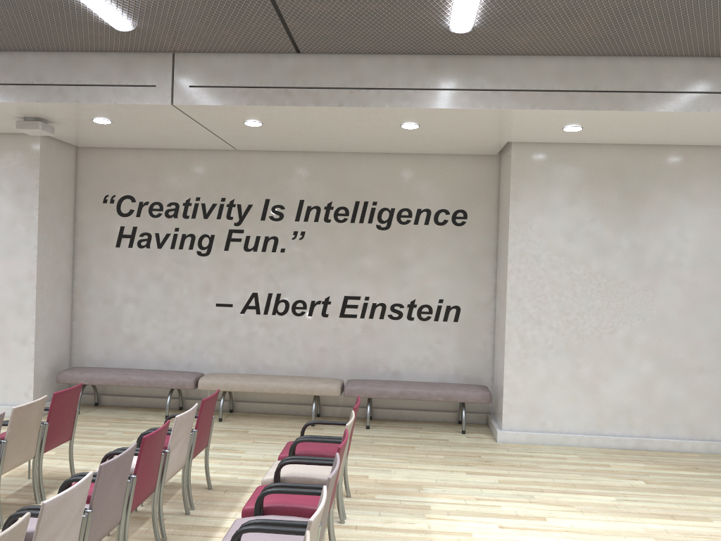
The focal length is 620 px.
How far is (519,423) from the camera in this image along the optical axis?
7311 mm

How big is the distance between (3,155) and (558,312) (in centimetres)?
702

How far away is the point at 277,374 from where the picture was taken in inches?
330

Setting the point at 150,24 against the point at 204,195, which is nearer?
the point at 150,24

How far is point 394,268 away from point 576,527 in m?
4.12

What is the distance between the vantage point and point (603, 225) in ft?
23.7

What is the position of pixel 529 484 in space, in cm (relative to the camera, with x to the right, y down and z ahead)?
(159, 201, 587)

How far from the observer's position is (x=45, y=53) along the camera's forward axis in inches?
240

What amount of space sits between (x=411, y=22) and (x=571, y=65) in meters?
1.67

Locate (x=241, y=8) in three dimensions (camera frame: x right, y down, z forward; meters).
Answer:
(-0.93, -2.06, 4.92)

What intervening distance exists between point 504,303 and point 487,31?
333cm

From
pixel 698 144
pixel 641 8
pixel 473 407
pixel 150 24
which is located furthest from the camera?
pixel 473 407

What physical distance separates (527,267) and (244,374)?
12.5ft

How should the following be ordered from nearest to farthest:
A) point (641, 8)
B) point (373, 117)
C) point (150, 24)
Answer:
1. point (641, 8)
2. point (150, 24)
3. point (373, 117)

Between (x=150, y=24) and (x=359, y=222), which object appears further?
(x=359, y=222)

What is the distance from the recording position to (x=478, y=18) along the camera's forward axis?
16.3 ft

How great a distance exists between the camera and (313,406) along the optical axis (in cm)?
777

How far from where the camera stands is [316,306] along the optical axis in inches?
328

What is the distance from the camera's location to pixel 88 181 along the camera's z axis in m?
8.55

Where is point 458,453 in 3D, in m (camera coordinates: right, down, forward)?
(1.06, 1.99, 6.81)

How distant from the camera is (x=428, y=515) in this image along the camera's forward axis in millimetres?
5075

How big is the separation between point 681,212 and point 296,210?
15.4 ft

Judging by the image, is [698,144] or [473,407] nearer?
[698,144]
